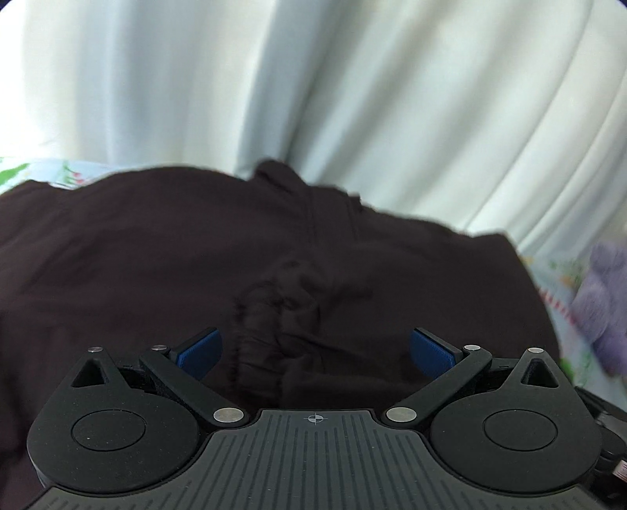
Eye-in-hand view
Query: depth from camera for the spot at (453,265)
Report lengths in cm. A rough figure will do.
Result: 30 centimeters.
Query: depth from camera for the spot at (297,39)
Report lengths in cm. A rough figure will do.
Result: 25 centimeters.
Query: depth from camera for the spot at (522,184)
Report lengths in cm. A rough figure will do.
Result: 43 centimeters.
Query: depth from camera for the spot at (340,313)
Report lengths in cm. A rough figure will do.
Result: 23 centimeters.
